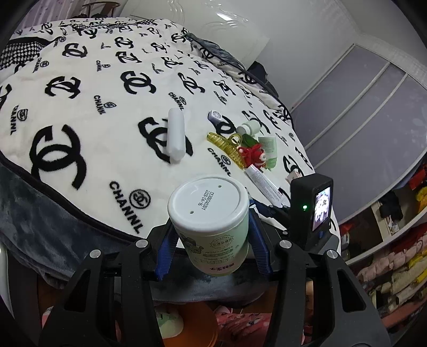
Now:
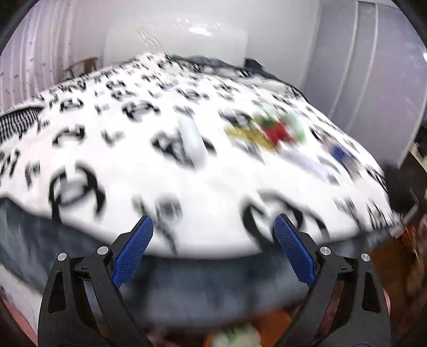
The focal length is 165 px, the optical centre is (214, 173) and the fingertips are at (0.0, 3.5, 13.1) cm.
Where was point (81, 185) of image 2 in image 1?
[64, 150]
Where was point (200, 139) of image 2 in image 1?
[183, 136]
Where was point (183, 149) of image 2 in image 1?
[165, 141]
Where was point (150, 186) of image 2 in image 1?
[127, 173]
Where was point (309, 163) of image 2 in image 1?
[270, 191]
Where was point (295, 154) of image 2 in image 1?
[260, 179]
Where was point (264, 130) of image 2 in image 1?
[241, 146]
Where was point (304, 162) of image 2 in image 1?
[266, 189]
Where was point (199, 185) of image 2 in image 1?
[169, 184]
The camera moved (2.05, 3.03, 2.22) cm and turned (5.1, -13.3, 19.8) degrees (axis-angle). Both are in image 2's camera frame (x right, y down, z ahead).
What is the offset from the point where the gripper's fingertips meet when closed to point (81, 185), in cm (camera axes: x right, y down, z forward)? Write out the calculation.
Match in image 1: (64, 150)
Lens distortion: too large to triangulate
Depth by eye ≈ 16.4 cm
Right of the camera ≈ -17.7 cm
Down from the camera ≈ 1.6 cm
From the fingertips = (right, down, depth) - fingertips = (-17.7, 1.6, 16.4) - (0.0, 3.5, 13.1) = (-17.7, -1.9, 3.3) cm
Is that point where the fingertips would close? no
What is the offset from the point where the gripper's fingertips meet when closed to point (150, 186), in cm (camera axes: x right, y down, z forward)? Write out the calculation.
Match in image 1: (127, 173)
Lens distortion: too large to triangulate
Depth by eye ≈ 18.8 cm
Right of the camera ≈ -7.8 cm
Down from the camera ≈ 1.6 cm
From the fingertips = (right, down, depth) - fingertips = (-7.8, 1.6, 18.8) - (0.0, 3.5, 13.1) = (-7.8, -1.9, 5.7) cm
Is that point where the fingertips would close? no
